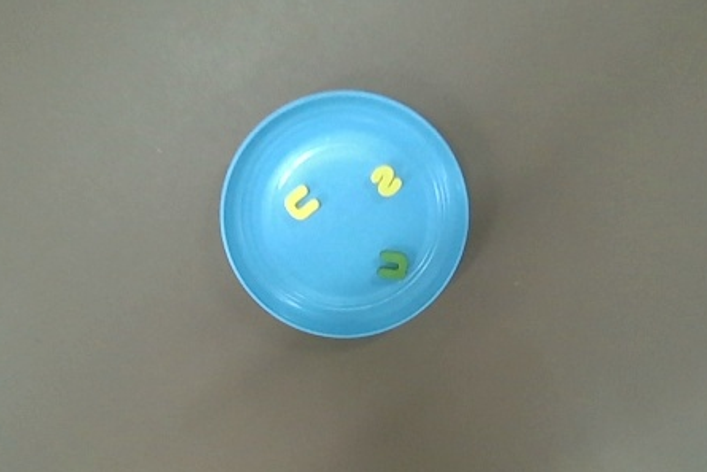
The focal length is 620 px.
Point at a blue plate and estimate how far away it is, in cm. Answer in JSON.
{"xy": [345, 199], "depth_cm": 50.5}
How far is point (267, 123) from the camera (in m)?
0.466
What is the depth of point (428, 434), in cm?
58.0
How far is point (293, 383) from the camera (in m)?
0.558
